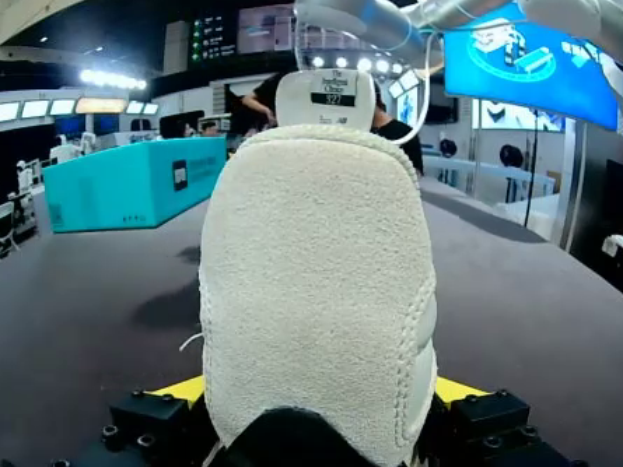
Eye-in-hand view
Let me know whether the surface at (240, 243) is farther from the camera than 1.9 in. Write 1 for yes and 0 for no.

1

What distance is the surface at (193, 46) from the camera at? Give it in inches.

187.6 in

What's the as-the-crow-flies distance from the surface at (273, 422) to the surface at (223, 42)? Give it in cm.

628.7 cm

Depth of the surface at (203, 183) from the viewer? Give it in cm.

61.1 cm

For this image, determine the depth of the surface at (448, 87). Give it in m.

1.329 m

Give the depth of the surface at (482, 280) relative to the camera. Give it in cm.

25.3 cm

